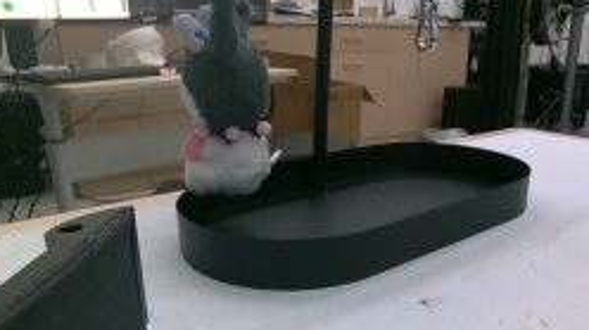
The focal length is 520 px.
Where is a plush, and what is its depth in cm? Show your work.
Location: (224, 70)
Endpoints: (181, 93), (269, 87)
Apparent size = sqrt((269 - 181)^2 + (93 - 87)^2) = 88 px
Actual size ≈ 5.5 cm
Depth = focal length * actual size / apparent size = 520 * 5.5 / 88 = 32.5 cm
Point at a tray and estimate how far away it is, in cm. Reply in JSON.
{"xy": [352, 210], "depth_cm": 40.1}
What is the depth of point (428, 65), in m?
3.418
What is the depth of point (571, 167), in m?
0.534
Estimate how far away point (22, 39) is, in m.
1.552
